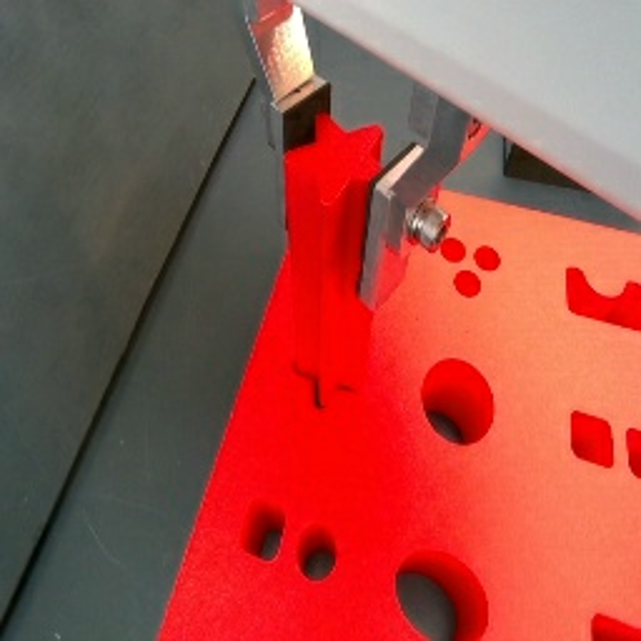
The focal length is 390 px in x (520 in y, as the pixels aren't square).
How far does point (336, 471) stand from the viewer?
0.606ft

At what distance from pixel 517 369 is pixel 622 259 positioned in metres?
0.094

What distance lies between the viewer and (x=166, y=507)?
231 mm

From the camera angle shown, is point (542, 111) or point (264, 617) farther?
point (264, 617)

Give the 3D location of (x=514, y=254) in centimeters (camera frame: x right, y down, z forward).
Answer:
(12.1, -3.1, 23.4)

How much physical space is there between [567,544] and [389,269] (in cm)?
12.6

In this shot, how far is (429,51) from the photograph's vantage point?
7.3 centimetres

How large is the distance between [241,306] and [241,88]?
193 mm

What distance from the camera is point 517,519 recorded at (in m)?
0.172

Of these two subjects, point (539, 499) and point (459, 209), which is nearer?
point (539, 499)

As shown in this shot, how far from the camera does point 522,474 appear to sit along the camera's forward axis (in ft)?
0.590

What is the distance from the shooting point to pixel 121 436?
0.250 m

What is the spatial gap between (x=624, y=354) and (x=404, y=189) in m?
0.172

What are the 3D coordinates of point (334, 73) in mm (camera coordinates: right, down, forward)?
(22, -196, 408)

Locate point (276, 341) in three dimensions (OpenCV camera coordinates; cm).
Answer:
(-2.0, 0.8, 21.6)

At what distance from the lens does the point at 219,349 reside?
0.274m

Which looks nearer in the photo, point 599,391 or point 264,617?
point 264,617

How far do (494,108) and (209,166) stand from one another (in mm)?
314

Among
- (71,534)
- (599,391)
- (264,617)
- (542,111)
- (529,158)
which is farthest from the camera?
(529,158)

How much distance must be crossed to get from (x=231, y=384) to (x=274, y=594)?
0.119 m

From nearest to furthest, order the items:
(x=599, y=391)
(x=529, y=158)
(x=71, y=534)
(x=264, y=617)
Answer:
(x=264, y=617) < (x=599, y=391) < (x=71, y=534) < (x=529, y=158)

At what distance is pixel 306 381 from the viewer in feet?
0.672

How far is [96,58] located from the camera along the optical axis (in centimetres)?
28.1
